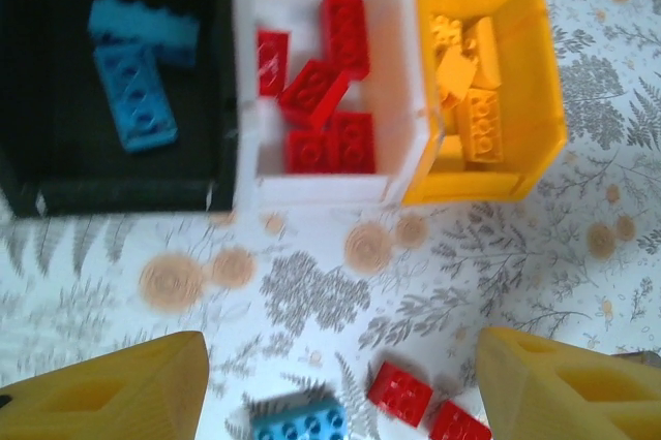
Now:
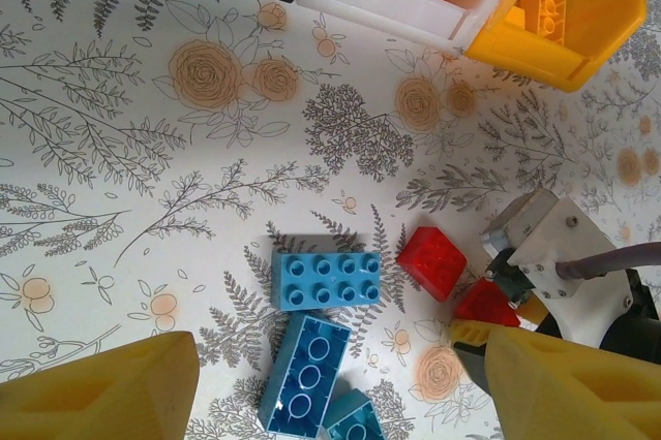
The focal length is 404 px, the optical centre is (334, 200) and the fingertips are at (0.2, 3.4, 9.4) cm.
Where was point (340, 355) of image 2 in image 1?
out of view
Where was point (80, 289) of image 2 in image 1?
out of view
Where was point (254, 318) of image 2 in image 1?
out of view
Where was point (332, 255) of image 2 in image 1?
[299, 420]
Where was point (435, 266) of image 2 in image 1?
[400, 402]
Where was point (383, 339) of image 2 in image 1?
out of view
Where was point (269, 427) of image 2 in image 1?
out of view
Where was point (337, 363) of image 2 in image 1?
out of view
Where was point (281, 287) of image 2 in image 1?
out of view
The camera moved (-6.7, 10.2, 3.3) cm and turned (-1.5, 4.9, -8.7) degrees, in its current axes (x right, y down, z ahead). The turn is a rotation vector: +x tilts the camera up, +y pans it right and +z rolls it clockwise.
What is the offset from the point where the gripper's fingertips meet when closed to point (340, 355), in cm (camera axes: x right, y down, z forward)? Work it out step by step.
In image 1: out of view, so can't triangulate
Estimated depth ≈ 23.1 cm
Right of the camera = (x - centre x) · depth / focal length = (340 - 334) · 23.1 / 404 = 0.3 cm
Down from the camera = (y - centre y) · depth / focal length = (355 - 200) · 23.1 / 404 = 8.9 cm
Offset = (right, down, depth) - fingertips = (0.3, 8.9, 23.1) - (0.2, 3.4, 9.4) = (0.1, 5.5, 13.7) cm
Would closing now pinch that exact spot? no
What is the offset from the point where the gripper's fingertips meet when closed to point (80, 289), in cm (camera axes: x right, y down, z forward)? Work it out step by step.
In image 1: out of view, so can't triangulate
Estimated depth ≈ 19.8 cm
Right of the camera ≈ -12.6 cm
Down from the camera ≈ 4.5 cm
Offset = (right, down, depth) - fingertips = (-12.6, 4.5, 19.8) - (0.2, 3.4, 9.4) = (-12.8, 1.1, 10.4) cm
Would closing now pinch that exact spot? no
